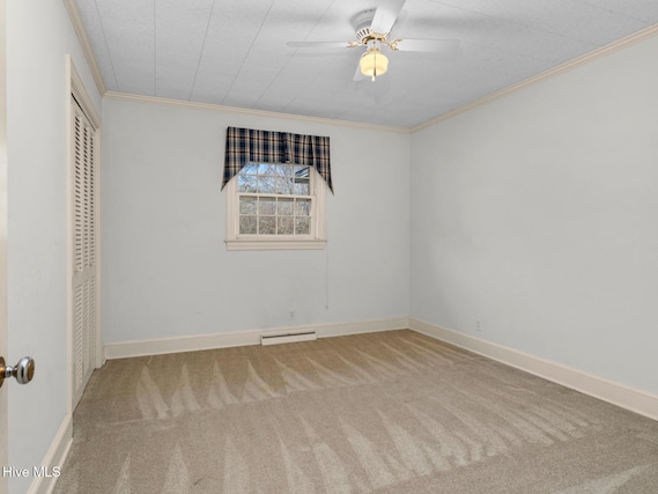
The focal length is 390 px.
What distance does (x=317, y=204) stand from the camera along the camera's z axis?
473 cm

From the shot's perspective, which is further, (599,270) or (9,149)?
(599,270)

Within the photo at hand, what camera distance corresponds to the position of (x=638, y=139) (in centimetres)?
273

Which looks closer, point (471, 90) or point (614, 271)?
point (614, 271)

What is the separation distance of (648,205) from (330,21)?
8.13ft

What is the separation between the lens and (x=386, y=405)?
2835 mm

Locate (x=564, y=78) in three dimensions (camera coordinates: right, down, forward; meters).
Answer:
(1.92, -1.37, 3.19)

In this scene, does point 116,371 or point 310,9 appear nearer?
point 310,9

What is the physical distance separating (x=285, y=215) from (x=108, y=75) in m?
2.18

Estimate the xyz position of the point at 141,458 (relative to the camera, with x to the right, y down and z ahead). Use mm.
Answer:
(-1030, 1164, 2139)

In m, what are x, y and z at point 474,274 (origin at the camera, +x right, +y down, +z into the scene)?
(1.54, 0.29, 4.13)

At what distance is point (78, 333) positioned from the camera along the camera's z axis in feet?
9.19

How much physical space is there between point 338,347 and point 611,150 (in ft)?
9.93

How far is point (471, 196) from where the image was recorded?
13.7ft

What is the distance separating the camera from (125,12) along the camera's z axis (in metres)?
2.44

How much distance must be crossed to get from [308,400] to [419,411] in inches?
31.8

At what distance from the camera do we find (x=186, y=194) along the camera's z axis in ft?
13.5

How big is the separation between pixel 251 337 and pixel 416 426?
2.33 metres

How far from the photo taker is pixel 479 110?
4051 millimetres

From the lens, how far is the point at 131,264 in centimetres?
390

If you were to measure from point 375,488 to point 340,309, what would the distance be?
9.67 ft

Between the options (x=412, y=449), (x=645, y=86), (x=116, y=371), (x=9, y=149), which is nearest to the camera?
(x=9, y=149)

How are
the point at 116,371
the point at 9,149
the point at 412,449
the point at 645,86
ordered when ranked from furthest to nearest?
the point at 116,371, the point at 645,86, the point at 412,449, the point at 9,149
